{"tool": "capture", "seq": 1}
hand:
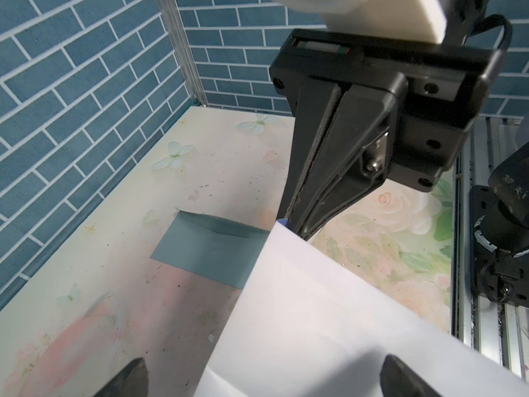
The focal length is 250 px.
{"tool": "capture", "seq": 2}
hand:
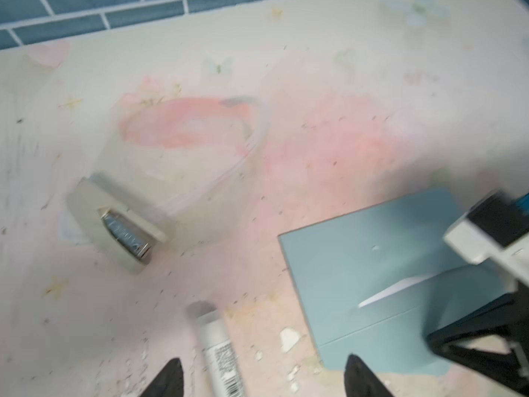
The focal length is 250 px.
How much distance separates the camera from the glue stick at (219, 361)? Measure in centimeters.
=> About 19.9 cm from the camera.
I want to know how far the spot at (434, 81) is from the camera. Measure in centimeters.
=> About 39.8 cm.
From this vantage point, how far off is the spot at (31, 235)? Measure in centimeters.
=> 25.7 cm.
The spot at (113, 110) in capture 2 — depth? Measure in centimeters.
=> 33.3 cm or so.
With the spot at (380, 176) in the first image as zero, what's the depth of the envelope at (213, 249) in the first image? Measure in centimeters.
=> Around 30.8 cm deeper.
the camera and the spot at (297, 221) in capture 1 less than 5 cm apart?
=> no
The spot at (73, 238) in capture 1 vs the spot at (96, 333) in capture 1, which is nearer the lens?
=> The spot at (96, 333) in capture 1 is closer to the camera.
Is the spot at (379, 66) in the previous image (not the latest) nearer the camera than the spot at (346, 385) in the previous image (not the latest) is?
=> no
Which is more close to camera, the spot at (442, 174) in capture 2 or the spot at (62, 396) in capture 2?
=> Looks like the spot at (62, 396) in capture 2.
